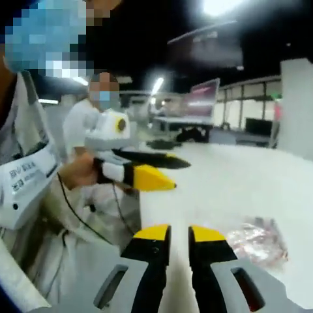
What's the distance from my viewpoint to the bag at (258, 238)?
12.0 cm.
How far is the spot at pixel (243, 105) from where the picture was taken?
340.0 cm.
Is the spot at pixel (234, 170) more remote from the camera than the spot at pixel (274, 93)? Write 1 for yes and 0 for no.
0
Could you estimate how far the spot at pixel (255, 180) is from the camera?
30.3 cm.
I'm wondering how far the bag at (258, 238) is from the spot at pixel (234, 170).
28.2 cm.
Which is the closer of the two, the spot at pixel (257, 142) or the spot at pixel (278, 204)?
The spot at pixel (278, 204).
